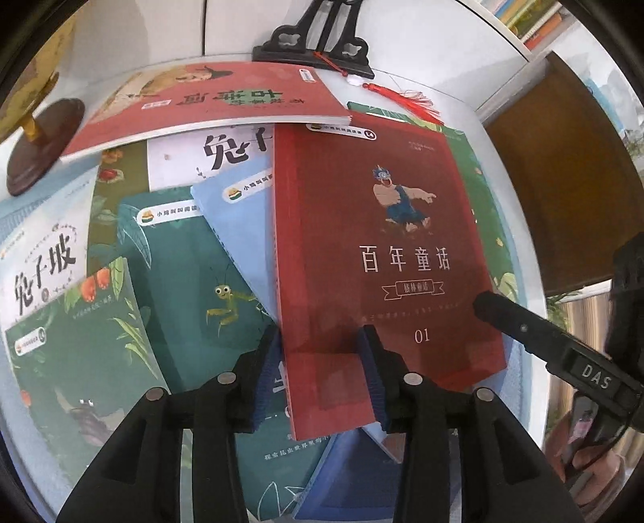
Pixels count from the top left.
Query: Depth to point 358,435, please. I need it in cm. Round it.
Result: 13
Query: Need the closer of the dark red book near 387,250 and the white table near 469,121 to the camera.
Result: dark red book
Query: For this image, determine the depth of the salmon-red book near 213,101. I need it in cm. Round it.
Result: 15
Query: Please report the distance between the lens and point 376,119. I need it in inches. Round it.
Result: 7
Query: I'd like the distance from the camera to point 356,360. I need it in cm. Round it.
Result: 13
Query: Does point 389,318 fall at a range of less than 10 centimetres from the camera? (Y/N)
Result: N
